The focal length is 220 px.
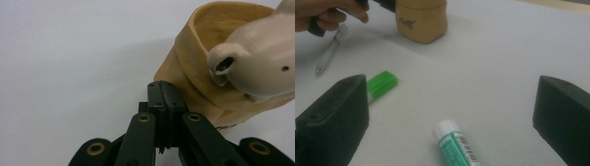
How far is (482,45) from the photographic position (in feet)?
1.098

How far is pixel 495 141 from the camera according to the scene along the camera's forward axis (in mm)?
211

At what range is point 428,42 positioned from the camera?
344mm

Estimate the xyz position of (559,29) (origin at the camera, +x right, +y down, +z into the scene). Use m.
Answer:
(0.185, -0.086, 0.360)

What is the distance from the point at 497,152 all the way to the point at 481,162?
0.018 meters

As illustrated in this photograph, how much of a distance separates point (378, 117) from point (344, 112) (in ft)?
0.577

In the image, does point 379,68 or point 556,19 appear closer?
point 379,68

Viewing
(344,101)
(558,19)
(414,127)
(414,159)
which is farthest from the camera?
(558,19)

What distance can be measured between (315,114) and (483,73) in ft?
0.791

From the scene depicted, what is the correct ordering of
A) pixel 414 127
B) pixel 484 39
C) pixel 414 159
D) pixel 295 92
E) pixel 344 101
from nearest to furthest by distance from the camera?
pixel 344 101 → pixel 414 159 → pixel 414 127 → pixel 295 92 → pixel 484 39

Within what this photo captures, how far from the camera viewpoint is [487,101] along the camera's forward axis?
24.8 cm

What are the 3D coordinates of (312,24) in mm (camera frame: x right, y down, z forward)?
(-186, -83, 306)

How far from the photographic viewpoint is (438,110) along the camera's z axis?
242mm

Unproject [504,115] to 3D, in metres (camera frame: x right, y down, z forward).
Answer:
(0.062, 0.033, 0.233)

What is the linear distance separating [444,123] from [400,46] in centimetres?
18.6

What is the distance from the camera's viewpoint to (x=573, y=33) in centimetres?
34.9

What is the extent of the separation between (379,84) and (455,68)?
0.101 m

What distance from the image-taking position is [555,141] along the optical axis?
8.9cm

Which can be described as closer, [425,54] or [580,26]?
[425,54]

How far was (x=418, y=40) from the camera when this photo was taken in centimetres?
34.2

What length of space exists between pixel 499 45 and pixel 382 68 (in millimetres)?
171

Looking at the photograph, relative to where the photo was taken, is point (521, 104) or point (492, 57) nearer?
point (521, 104)

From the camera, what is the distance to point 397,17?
34.5 centimetres
